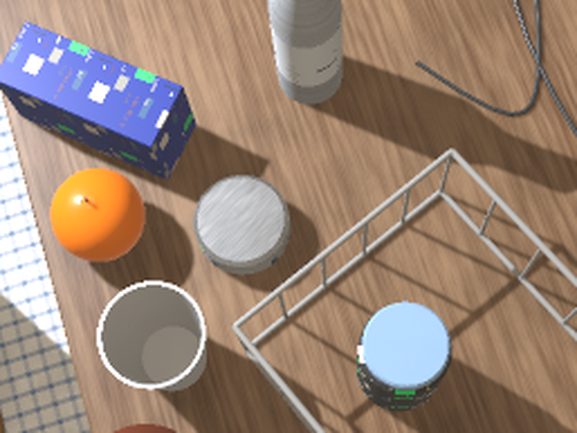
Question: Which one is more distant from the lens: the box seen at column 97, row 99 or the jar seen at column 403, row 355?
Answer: That would be the box.

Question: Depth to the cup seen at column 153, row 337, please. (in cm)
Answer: About 91.9 centimeters from the camera.

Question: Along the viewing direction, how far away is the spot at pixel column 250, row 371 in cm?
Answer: I'd say 90.9 centimeters.

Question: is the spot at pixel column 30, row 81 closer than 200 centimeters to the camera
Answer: Yes

